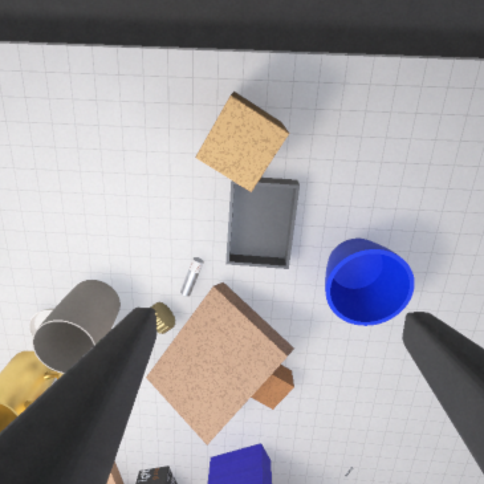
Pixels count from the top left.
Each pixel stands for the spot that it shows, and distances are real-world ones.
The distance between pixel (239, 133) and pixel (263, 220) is 5.8 inches.
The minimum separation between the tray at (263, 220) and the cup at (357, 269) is 1.6 inches.
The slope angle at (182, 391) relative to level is 28 deg.
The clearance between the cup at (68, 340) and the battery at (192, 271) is 3.3 inches.
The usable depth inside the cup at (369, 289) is 2.2 inches.
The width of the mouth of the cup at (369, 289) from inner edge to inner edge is 3.2 inches.
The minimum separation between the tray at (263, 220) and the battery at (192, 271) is 1.1 inches.
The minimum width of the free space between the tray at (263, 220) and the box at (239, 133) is 0.3 inches.
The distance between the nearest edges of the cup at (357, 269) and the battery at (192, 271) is 5.7 inches.
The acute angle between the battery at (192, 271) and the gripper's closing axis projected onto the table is 69 deg.
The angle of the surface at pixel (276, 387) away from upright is 89 deg.
